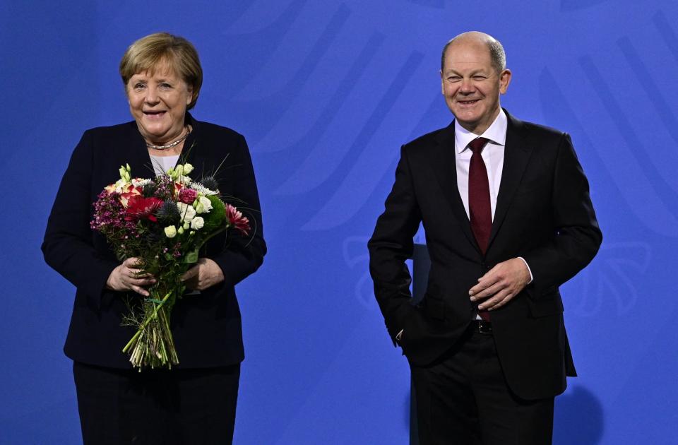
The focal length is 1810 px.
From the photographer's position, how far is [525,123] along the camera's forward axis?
18.4 feet

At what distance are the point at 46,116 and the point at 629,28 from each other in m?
2.82

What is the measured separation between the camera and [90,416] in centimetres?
523

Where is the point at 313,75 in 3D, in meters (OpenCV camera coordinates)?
(-0.11, -0.66, 8.19)

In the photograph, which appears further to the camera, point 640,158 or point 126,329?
point 640,158

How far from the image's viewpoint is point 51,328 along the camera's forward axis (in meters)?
8.69

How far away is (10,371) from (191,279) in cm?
365

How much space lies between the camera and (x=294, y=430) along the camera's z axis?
8.50 meters

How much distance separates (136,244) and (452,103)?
1.22m

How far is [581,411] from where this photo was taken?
312 inches

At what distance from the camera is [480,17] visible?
7738 millimetres

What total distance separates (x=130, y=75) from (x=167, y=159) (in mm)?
295

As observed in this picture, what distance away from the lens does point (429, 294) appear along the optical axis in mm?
5605

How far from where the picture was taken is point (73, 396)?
8805 mm

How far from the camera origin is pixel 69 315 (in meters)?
8.86

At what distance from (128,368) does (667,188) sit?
308cm

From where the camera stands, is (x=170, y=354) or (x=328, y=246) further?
(x=328, y=246)

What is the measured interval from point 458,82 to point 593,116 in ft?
7.41

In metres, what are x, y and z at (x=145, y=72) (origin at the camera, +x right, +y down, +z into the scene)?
(-0.56, -0.44, 5.28)

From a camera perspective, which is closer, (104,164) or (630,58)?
(104,164)

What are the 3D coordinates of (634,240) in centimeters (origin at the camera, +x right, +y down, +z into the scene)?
(124, 8, 759)
